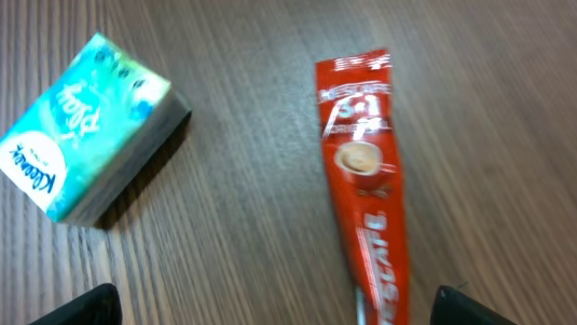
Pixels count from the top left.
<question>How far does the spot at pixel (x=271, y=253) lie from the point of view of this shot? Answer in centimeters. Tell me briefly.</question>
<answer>About 14.6cm.</answer>
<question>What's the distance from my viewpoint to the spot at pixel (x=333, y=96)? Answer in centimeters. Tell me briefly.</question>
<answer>The depth is 16.0cm.</answer>
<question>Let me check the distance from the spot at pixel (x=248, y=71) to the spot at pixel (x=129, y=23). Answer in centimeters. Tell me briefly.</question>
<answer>They're about 7.7cm apart.</answer>
